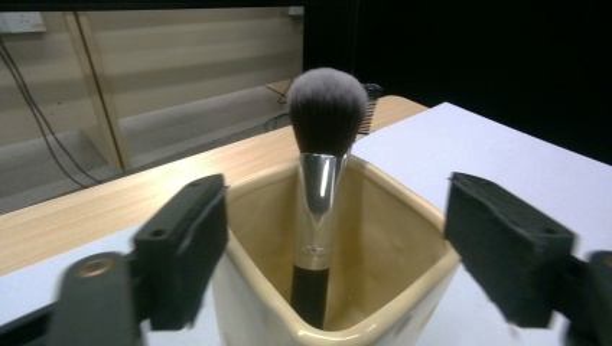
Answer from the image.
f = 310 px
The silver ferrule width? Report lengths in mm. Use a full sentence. The real width of the silver ferrule is roughly 17 millimeters.
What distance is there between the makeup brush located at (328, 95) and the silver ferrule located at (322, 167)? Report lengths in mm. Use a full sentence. The distance separating the makeup brush located at (328, 95) and the silver ferrule located at (322, 167) is roughly 30 millimeters.
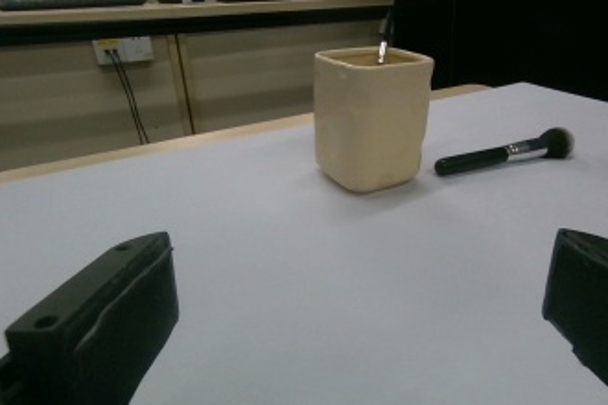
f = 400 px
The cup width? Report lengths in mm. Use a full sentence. The real width of the cup is roughly 95 millimeters.
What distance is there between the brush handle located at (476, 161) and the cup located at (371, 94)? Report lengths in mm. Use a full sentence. The distance separating the brush handle located at (476, 161) and the cup located at (371, 94) is roughly 147 millimeters.
